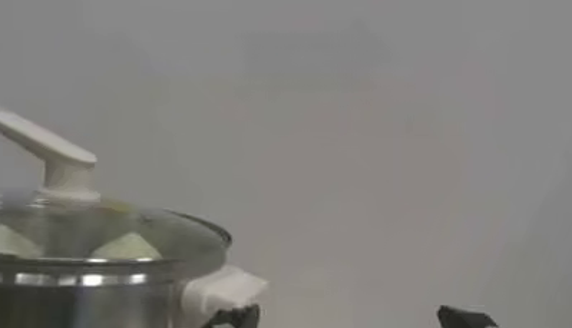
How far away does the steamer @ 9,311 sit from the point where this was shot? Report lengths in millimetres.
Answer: 288 millimetres
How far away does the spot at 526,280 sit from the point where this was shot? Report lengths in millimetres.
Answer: 563 millimetres
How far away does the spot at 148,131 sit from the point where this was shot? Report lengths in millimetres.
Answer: 736 millimetres
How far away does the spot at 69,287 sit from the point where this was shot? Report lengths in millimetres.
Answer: 297 millimetres
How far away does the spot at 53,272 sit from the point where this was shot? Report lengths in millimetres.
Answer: 293 millimetres
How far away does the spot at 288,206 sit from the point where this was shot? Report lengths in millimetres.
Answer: 666 millimetres
